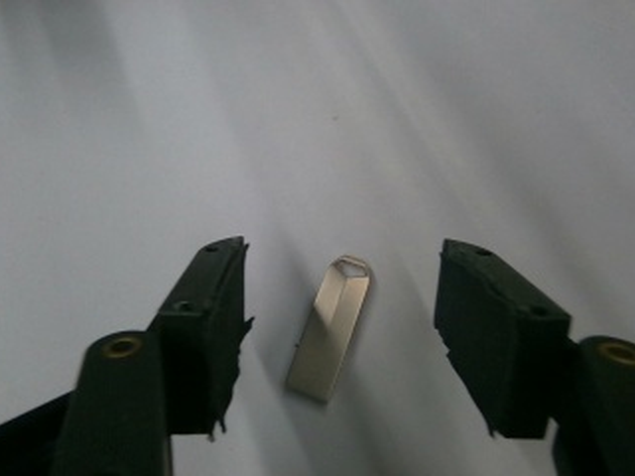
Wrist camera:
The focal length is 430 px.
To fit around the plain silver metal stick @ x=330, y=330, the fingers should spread 13 mm.
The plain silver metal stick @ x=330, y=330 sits 116 mm from the camera.
